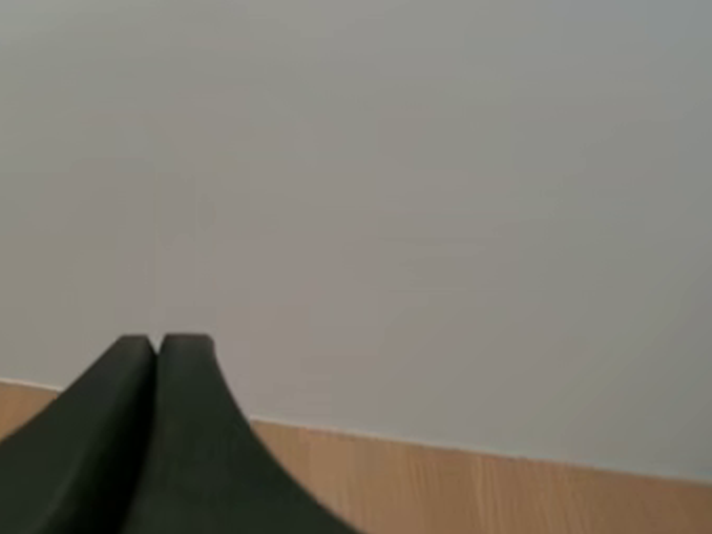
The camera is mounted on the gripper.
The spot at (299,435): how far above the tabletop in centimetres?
0.0

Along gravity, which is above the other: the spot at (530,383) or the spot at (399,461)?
spot at (530,383)

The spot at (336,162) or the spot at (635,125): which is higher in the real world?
spot at (635,125)

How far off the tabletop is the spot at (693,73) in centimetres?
22.6

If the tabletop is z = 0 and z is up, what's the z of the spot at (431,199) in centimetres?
14.7

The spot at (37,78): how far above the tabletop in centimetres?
18.2

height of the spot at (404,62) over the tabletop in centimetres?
21.3

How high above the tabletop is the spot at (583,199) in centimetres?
15.8

